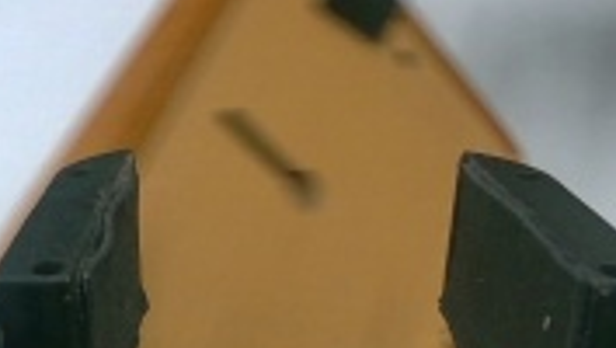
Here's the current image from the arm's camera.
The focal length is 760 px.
[request] How far is it from the point at column 356, row 200 over to the board at column 276, row 210 in cm? Just the number.
[reply] 3
[request] Along the viewing direction, how far away is the board at column 276, row 210 in cm? Just the number.
[reply] 16
[request] In this picture, how far from the camera is the point at column 210, row 57 in cm? Just the number.
[reply] 17
[request] Is the point at column 492, row 335 or the point at column 311, row 182 the nearer one?
[reply] point at column 492, row 335
